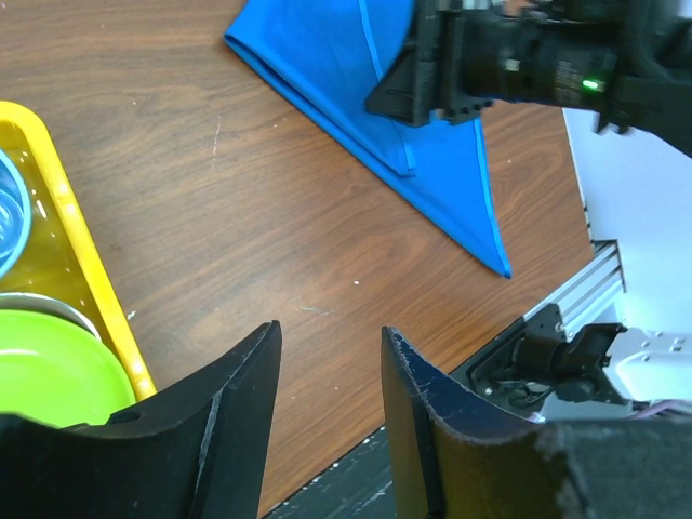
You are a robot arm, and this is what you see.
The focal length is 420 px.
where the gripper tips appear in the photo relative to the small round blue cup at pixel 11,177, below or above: below
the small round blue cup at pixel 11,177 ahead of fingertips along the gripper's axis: 82 mm
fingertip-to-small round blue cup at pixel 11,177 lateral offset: left by 153 mm
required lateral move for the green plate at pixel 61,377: left
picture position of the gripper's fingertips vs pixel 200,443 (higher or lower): higher
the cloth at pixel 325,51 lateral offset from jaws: left by 16 mm
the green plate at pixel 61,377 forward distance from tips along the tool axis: 39 mm
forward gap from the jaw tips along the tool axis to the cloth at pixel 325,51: 344 mm
